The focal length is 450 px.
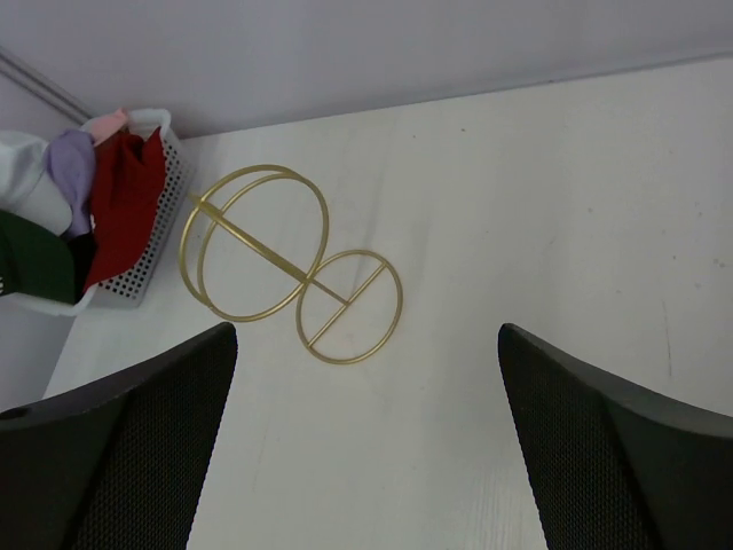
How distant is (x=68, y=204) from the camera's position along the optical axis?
0.626 meters

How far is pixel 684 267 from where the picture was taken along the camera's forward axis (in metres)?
0.403

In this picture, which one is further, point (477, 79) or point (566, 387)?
point (477, 79)

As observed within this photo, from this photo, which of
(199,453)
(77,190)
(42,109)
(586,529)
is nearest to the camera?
(586,529)

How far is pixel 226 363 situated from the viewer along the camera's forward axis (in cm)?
13.9

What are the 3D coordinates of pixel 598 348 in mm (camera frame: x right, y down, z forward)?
(209, 65, 410)

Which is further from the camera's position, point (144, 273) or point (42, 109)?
point (42, 109)

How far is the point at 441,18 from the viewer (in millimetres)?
496

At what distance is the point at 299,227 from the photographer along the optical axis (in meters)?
0.629

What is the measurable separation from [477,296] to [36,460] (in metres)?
0.448

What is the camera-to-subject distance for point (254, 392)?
56.2 centimetres

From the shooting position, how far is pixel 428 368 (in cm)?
47.5

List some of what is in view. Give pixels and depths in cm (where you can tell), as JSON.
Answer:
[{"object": "basket", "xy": [149, 269], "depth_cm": 71.2}, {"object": "stand", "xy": [275, 254]}]

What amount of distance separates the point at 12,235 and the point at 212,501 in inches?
16.88

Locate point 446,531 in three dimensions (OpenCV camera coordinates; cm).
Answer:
(6.9, 23.5, 41.2)

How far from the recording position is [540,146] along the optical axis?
51.0 centimetres

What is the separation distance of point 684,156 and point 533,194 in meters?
0.145

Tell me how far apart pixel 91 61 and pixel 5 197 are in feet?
0.815
